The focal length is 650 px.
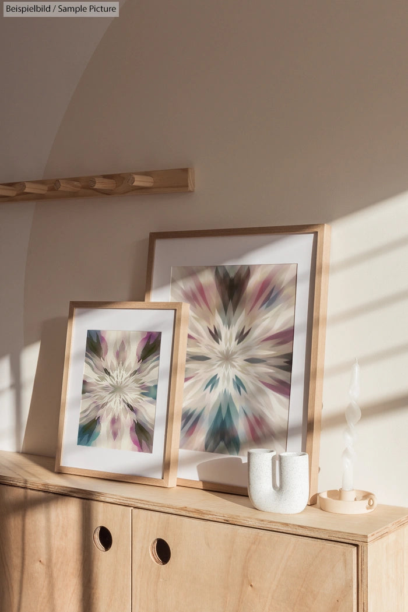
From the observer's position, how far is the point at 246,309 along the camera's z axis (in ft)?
5.66

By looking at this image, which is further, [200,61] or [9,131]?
[9,131]

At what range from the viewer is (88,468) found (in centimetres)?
183

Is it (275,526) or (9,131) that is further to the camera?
(9,131)

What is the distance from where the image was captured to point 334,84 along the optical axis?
1668 millimetres

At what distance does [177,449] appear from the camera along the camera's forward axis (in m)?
1.71

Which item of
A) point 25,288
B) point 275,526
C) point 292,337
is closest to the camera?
point 275,526

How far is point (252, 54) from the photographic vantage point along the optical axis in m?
1.79

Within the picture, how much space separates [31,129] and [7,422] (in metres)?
1.00

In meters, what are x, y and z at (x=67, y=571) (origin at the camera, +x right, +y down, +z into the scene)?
(-0.35, 0.68, 1.66)

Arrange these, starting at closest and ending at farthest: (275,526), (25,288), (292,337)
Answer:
(275,526) < (292,337) < (25,288)

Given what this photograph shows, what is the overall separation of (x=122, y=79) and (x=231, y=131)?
1.46 feet

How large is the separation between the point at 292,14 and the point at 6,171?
1.12 m

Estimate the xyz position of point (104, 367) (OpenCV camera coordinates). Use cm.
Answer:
(-29, 18, 187)

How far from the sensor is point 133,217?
198cm

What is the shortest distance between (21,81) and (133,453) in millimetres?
1344

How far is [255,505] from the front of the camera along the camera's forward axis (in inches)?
58.7

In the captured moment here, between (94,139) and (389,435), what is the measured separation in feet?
4.15

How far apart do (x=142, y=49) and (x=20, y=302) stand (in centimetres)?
91

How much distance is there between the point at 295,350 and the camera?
1.63 meters

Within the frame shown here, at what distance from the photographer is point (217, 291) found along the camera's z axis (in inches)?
69.9

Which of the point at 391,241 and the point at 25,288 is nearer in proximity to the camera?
the point at 391,241

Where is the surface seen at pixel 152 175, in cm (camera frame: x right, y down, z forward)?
(-15, -38, 190)
